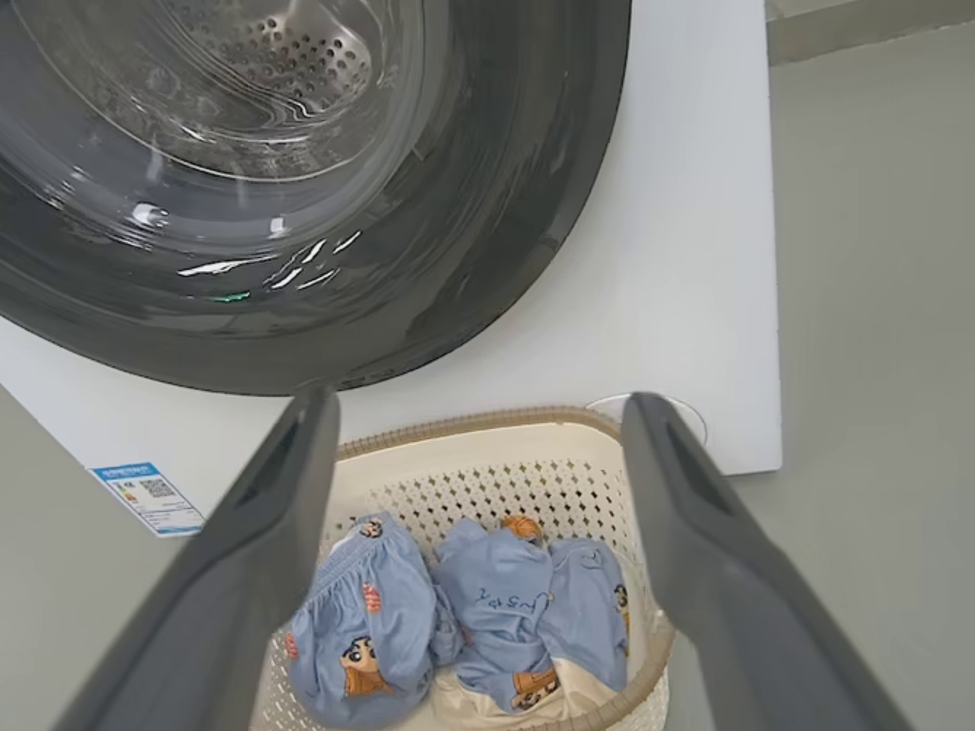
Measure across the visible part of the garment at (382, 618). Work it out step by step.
True size ≈ 11.1 cm
Edges: (301, 700), (428, 573)
Apparent size = sqrt((428 - 301)^2 + (700 - 573)^2) = 180 px
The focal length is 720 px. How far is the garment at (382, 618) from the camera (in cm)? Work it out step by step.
Depth = focal length * true size / apparent size = 720 * 11.1 / 180 = 44.4 cm
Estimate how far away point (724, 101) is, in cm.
36.0
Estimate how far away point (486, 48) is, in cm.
33.1
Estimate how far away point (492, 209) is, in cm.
36.7
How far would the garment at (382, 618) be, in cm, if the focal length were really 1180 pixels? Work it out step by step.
Depth = focal length * true size / apparent size = 1180 * 11.1 / 180 = 72.8 cm
